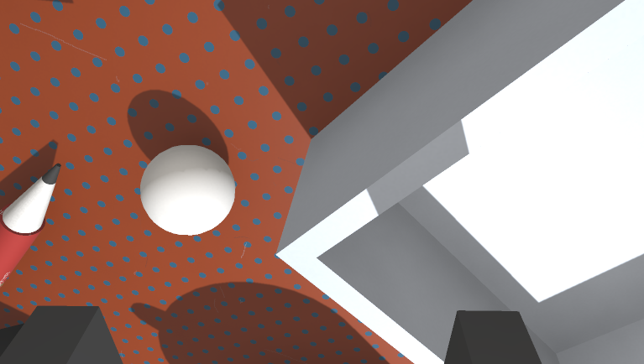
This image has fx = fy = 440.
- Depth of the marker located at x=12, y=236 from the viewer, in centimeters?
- Around 17.4 centimeters
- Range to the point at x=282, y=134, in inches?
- Around 6.0 inches
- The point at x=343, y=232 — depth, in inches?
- Around 3.8 inches
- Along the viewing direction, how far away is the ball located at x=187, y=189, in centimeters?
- Around 13.6 centimeters
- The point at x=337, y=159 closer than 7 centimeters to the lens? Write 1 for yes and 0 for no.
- 0
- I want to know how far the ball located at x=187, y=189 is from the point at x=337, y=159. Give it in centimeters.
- Around 5.1 centimeters
